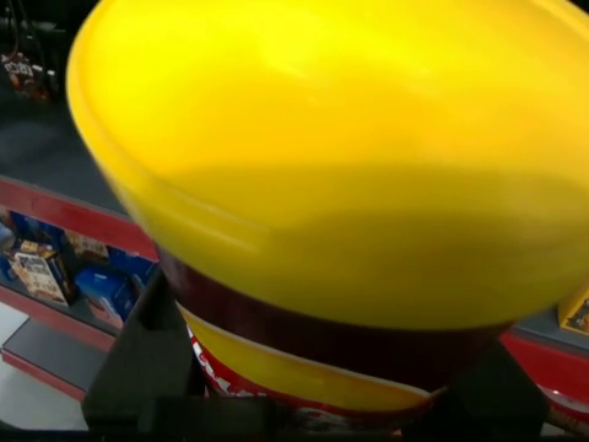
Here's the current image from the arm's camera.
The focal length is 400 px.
Operator: Who's farther from the camera here, the point at [534, 333] or the point at [73, 316]?
Robot: The point at [73, 316] is deeper.
Operator: The point at [60, 195] further away than the point at [103, 306]?
Robot: no
Operator: From this vantage point, how far off is the point at [4, 286]? Answer in centimeters.
Robot: 85.7cm, roughly.
Operator: Find the depth of the point at [61, 205]. Answer in centimeters.
Robot: About 51.2cm from the camera.
Operator: Report the depth value at the point at [9, 162]. Answer in centimeters.
Robot: Roughly 55.9cm.
Operator: Find the real distance, not the image one, between the point at [60, 195] and the point at [9, 162]. Answer in centimeters.
Robot: 13.7cm
